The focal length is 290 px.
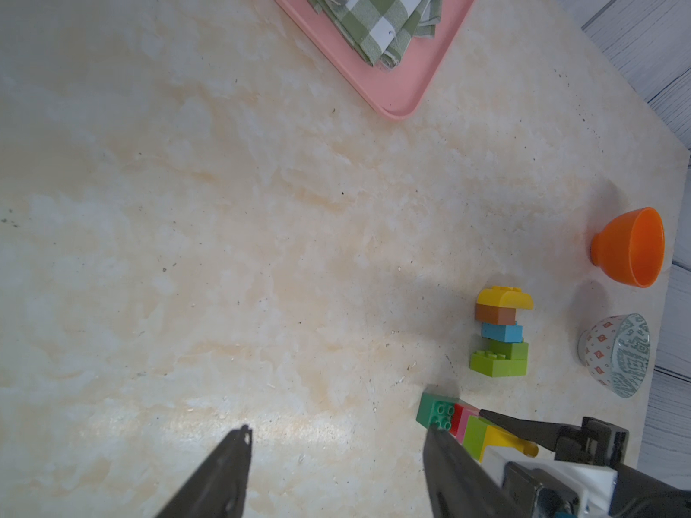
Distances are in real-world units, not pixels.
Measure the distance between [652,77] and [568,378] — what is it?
1.567 ft

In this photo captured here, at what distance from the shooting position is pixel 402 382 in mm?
315

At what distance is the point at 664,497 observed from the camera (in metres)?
0.190

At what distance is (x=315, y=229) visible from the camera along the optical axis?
10.52 inches

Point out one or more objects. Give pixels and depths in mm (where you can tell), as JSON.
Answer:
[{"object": "patterned bowl", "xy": [615, 354]}, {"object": "red brick", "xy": [460, 414], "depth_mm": 319}]

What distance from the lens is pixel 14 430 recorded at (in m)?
0.172

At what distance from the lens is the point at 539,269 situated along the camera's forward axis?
418 millimetres

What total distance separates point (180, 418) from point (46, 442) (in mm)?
82

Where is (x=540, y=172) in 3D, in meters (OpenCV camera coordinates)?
(0.262, -0.109, 0.414)

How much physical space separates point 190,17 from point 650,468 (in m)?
0.994

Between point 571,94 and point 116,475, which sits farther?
point 571,94

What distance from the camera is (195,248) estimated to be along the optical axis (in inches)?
8.72

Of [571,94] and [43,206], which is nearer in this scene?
[43,206]

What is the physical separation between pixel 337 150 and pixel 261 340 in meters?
0.176

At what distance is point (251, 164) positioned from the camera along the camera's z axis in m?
0.241

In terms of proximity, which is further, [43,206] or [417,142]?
[417,142]

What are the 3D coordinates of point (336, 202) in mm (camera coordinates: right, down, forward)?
(-9, -49, 276)

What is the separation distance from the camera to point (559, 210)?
435 millimetres
